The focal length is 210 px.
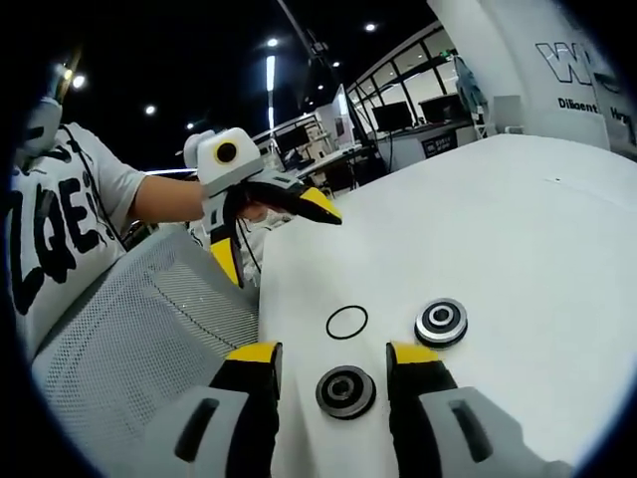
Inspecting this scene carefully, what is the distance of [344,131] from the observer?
761 mm

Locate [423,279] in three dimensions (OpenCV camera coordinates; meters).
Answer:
(0.101, 0.038, 0.205)

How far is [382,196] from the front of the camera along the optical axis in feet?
1.577

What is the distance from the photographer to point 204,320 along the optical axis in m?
0.207

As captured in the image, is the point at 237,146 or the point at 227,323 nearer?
the point at 237,146

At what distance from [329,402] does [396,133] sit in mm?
2522

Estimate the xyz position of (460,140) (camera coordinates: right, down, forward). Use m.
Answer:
(1.367, -1.066, 1.673)

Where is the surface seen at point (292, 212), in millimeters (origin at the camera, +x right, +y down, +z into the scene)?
(-37, -32, 214)

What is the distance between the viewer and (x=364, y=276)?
25.3cm

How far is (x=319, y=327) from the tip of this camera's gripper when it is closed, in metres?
0.088

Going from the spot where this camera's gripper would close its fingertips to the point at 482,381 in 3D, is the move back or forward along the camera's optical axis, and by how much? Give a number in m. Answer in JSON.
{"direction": "back", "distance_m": 0.036}

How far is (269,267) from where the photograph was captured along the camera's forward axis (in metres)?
0.391

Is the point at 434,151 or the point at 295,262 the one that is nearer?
the point at 295,262

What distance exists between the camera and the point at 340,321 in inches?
8.09

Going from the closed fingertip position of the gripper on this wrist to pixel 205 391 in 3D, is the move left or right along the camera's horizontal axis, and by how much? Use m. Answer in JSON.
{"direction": "left", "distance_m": 0.051}

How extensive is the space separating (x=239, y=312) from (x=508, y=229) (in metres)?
0.379

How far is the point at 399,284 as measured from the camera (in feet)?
0.710

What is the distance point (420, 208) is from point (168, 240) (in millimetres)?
417

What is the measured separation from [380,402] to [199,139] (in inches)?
12.38

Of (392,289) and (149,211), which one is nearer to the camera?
(392,289)

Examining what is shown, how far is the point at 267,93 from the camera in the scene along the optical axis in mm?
3116

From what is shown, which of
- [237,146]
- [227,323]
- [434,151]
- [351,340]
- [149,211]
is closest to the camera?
[351,340]

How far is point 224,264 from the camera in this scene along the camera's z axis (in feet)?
0.494

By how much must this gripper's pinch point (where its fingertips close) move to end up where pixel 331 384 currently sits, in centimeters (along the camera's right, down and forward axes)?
(-0.1, 3.9, 0.0)

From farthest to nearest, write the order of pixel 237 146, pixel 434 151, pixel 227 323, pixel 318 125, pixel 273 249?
pixel 318 125 → pixel 434 151 → pixel 273 249 → pixel 227 323 → pixel 237 146

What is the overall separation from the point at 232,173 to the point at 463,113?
2550 millimetres

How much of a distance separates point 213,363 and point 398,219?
34.6 centimetres
